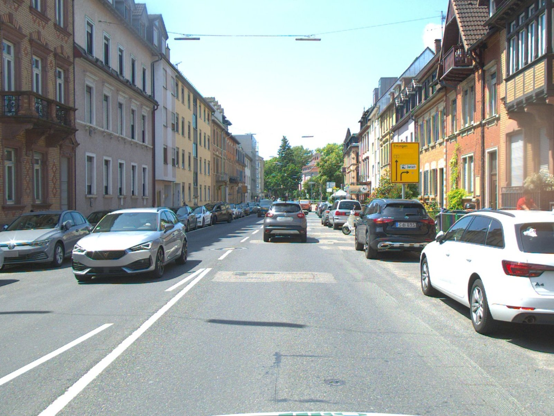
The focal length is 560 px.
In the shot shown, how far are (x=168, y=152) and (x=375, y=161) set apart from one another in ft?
111

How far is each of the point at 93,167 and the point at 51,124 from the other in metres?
7.72

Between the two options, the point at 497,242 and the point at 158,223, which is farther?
the point at 158,223

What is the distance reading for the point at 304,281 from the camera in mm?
11221

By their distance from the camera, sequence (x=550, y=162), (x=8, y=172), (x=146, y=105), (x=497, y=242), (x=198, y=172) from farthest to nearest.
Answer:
1. (x=198, y=172)
2. (x=146, y=105)
3. (x=8, y=172)
4. (x=550, y=162)
5. (x=497, y=242)

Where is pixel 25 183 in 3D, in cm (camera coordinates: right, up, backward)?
(-950, 88, -2138)

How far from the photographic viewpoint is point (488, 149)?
2469cm

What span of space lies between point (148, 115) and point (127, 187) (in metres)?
6.78

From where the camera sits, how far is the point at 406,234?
1501cm

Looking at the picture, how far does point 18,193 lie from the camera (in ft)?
69.4

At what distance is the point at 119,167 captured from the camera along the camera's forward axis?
32.5 m

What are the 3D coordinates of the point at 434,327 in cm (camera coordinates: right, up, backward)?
(200, -144, -708)

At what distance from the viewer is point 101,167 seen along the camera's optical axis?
2948 centimetres

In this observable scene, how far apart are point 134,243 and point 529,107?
13.5m

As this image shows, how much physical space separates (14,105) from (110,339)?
17210 millimetres

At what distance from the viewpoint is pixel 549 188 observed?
17.2 metres

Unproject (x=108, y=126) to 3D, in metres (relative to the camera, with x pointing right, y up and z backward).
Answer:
(-9.24, 4.28, -30.98)

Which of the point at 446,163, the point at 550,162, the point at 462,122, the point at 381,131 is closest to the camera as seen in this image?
the point at 550,162

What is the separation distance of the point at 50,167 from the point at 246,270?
13924 millimetres

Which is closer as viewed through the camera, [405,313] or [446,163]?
[405,313]

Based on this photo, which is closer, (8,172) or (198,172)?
(8,172)

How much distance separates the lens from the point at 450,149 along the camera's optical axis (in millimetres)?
31339

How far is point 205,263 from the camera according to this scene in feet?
49.1
